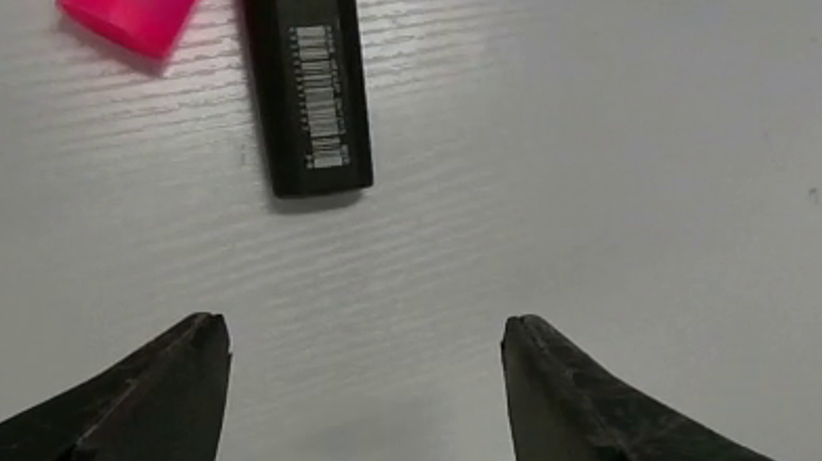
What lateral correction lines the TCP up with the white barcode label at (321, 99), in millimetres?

left: 11 mm

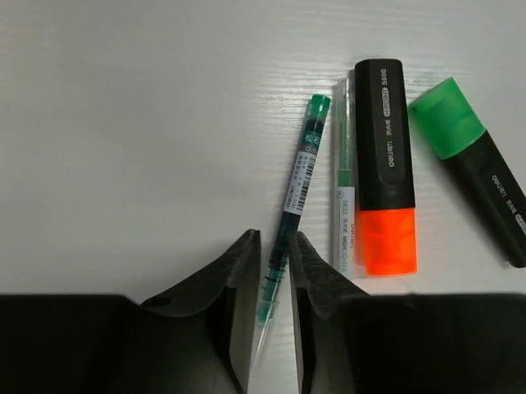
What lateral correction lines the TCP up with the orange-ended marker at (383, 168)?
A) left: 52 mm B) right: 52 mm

B)

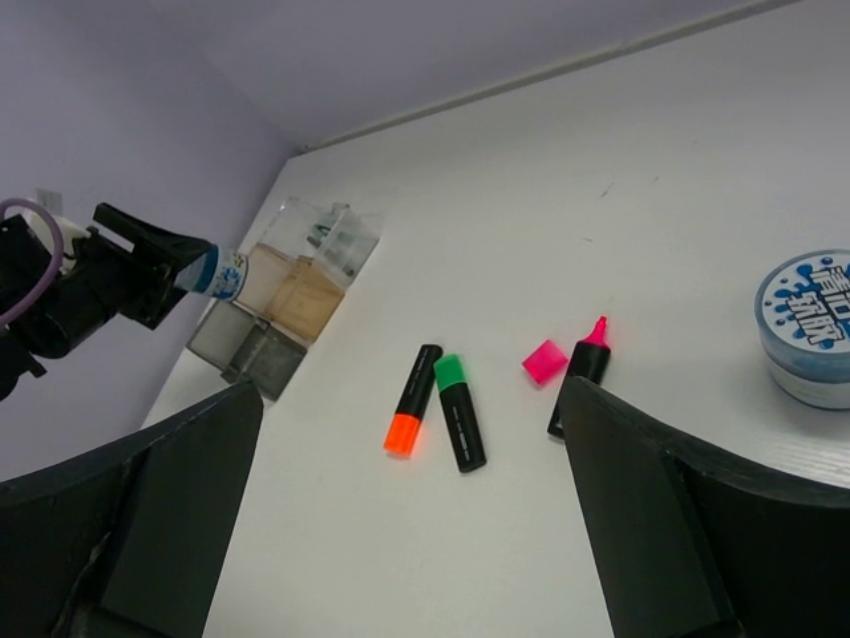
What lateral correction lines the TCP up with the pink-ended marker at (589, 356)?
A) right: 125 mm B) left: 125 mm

A)

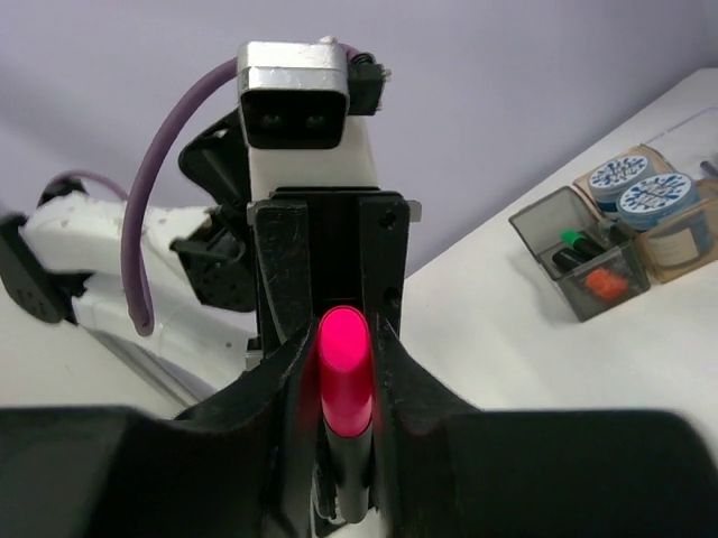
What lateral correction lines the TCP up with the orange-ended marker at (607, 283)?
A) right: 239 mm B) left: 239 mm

A)

